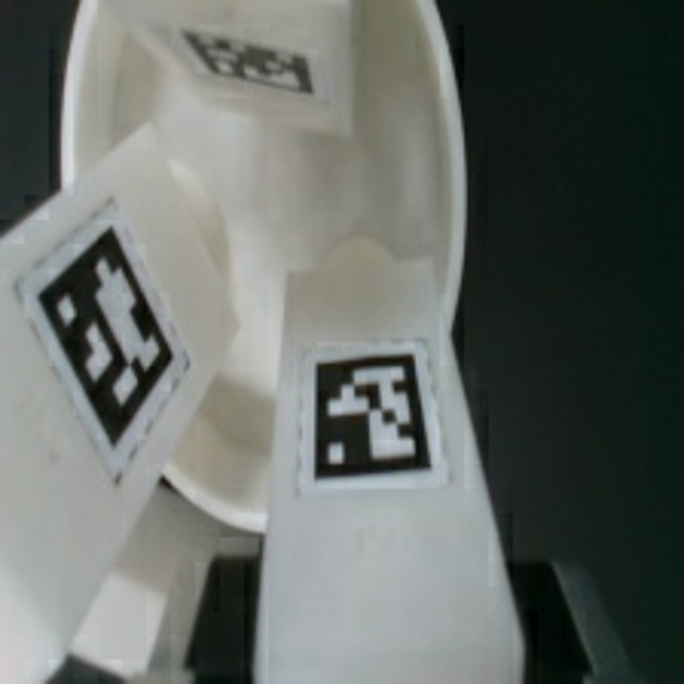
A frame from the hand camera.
* **lens-to-surface at (416, 251) distance:** 14.0 cm
* **range to the surface at (508, 99):** 14.8 cm
* **the surface at (636, 99) range from camera:** 14.7 cm
* **camera-to-surface at (523, 349) distance:** 16.2 cm
* **closer to camera (the surface at (612, 435) vs the surface at (569, 609)):** the surface at (569, 609)
* **the surface at (636, 99) → the surface at (523, 349) length:** 5.4 cm
